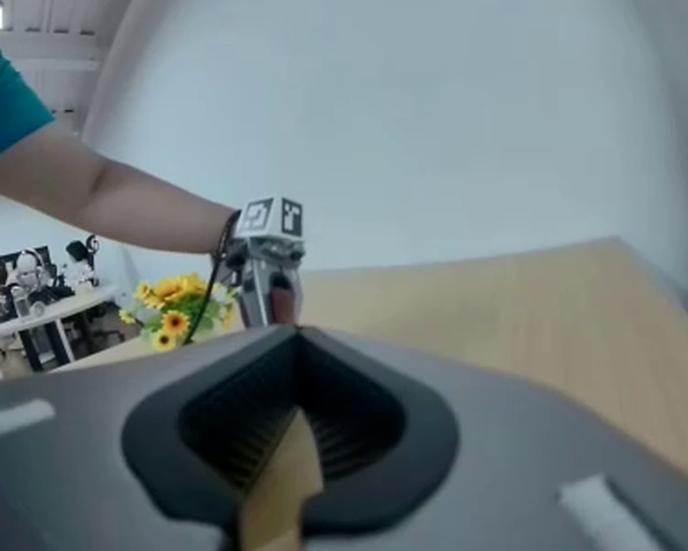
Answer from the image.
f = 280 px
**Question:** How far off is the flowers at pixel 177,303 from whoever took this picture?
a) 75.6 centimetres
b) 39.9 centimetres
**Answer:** b)

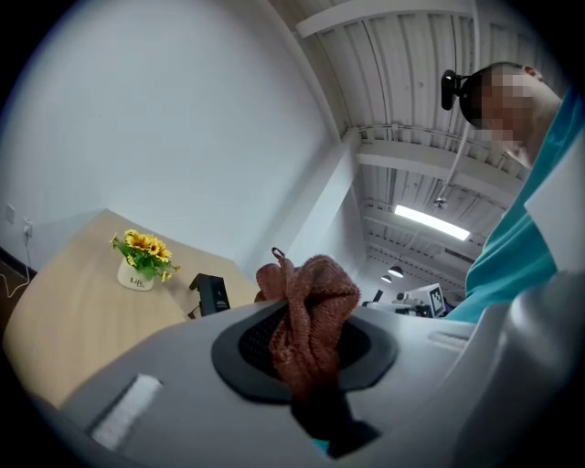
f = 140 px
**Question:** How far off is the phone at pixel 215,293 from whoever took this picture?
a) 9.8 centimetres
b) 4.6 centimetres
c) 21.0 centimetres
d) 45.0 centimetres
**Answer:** d)

